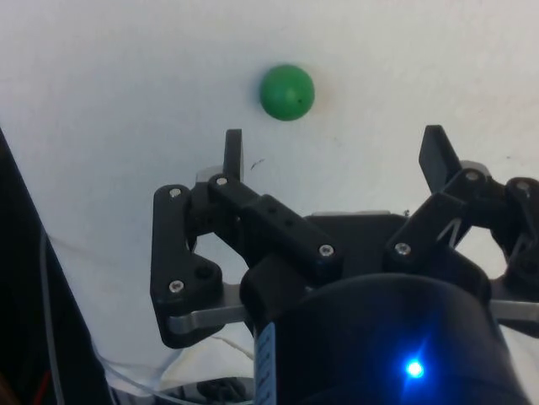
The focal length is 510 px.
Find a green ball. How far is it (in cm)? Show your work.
Position in the image: (287, 93)
Opposite edges: (286, 64), (286, 121)
Size in the image = 121 − 64 = 57 px
Physical size ≈ 4.3 cm
Distance = focal length × physical size ÷ size in the image = 510 × 4.3 ÷ 57 = 38.5 cm
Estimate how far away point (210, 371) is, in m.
0.70
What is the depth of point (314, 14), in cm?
38.5
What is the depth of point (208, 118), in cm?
45.0
